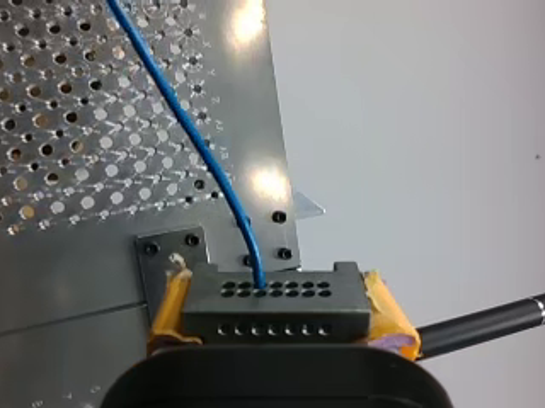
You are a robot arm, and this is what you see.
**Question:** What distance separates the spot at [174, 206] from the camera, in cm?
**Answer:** 38.1 centimeters.

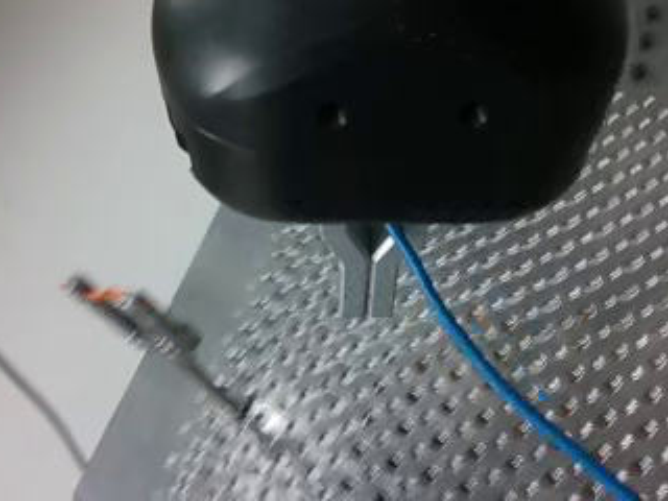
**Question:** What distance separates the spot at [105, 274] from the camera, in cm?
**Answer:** 47.1 centimeters.

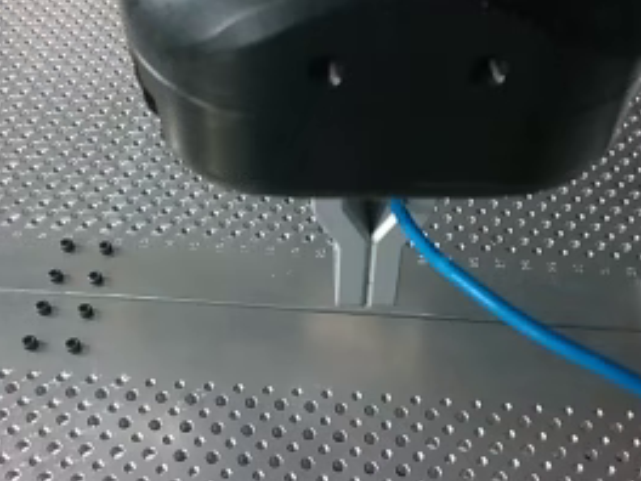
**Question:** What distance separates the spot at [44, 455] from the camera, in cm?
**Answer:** 46.0 centimeters.

